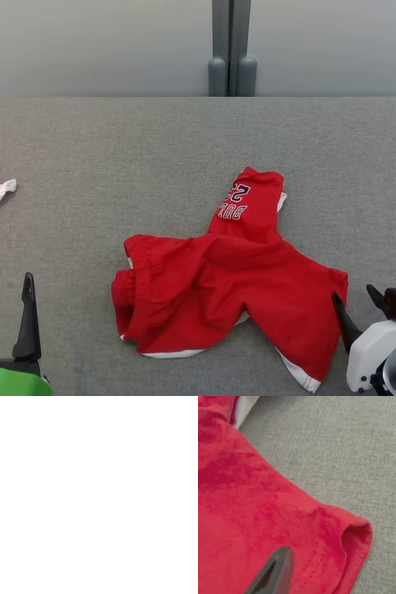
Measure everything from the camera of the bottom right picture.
Depth reading at point [355, 497] (cm)? Reply in plain English.
Answer:
It's about 15.1 cm away.
If I drew a straight line from point [296, 420] to point [379, 510], how long would it be (cm)? Reply in plain English.
Answer:
9.2 cm or so.
From this vantage point, how far off is point [391, 505] (cm)? Reply in plain English.
Answer:
Looks like 14.4 cm.
Could you estimate how far point [379, 510] is from the camera (cm)? Reply in plain English.
Answer:
Point [379, 510] sits about 14.3 cm away.
